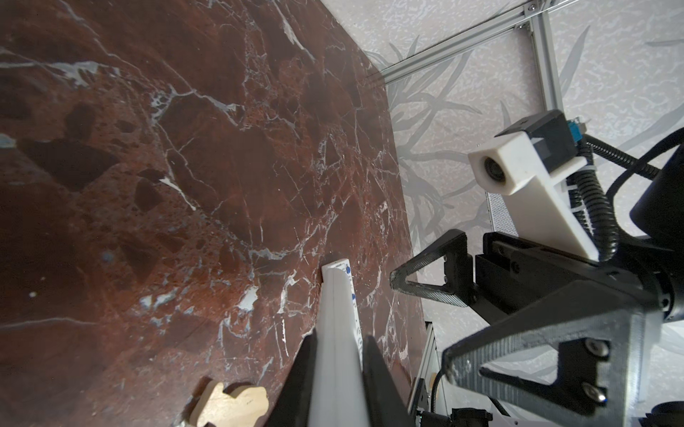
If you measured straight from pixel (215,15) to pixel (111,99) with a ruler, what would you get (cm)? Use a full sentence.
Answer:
Pixel (215,15) and pixel (111,99) are 12.3 centimetres apart.
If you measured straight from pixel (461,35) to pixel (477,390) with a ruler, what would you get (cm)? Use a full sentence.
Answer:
Pixel (461,35) and pixel (477,390) are 75.5 centimetres apart.
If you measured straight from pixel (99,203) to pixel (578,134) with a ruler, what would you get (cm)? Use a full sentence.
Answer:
Pixel (99,203) and pixel (578,134) are 27.9 centimetres apart.
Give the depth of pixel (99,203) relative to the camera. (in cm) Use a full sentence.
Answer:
From the viewpoint of this photo, pixel (99,203) is 12.5 centimetres away.
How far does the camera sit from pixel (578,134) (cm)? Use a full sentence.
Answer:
Along the camera's viewing axis, pixel (578,134) is 15.0 centimetres out.
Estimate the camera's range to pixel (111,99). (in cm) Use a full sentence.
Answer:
The camera depth at pixel (111,99) is 13.5 centimetres.
